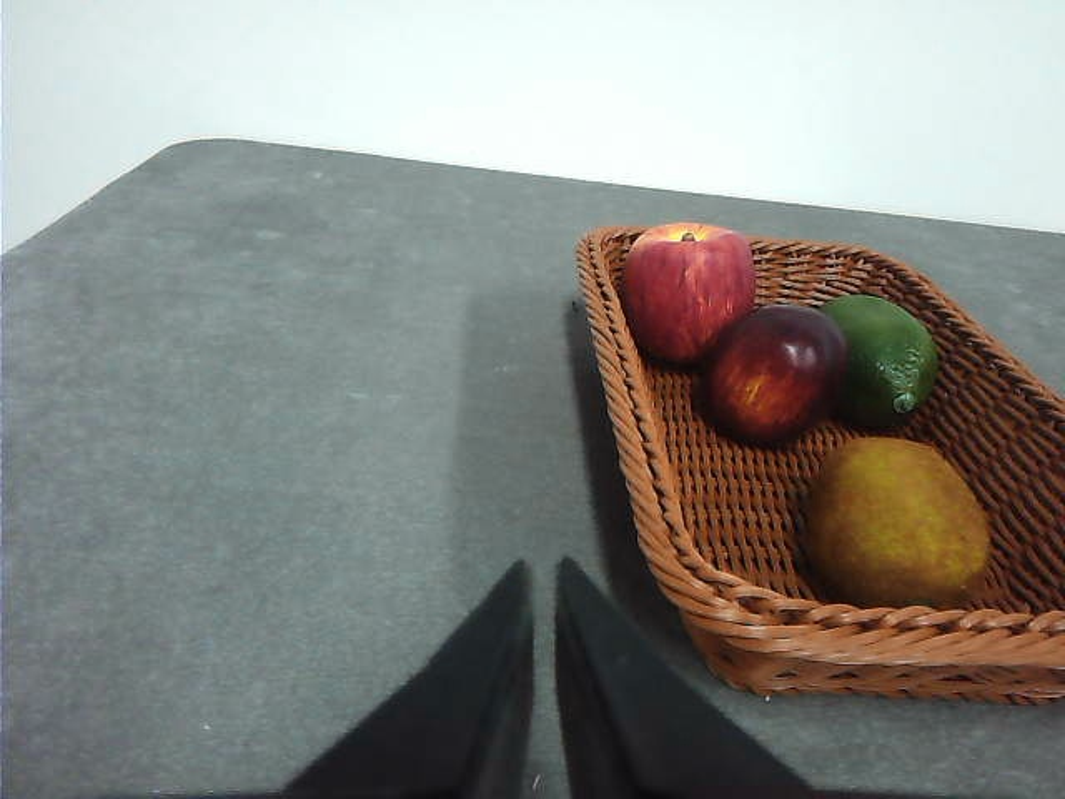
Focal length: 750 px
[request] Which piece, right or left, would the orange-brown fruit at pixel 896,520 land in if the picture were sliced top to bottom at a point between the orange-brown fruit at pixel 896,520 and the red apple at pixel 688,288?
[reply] right
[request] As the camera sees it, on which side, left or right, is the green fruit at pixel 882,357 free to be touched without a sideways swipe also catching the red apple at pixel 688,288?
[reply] right
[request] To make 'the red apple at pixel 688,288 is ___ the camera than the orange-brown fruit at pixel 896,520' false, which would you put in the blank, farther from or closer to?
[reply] closer to
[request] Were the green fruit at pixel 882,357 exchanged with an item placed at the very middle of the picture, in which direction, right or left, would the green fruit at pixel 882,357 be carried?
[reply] left
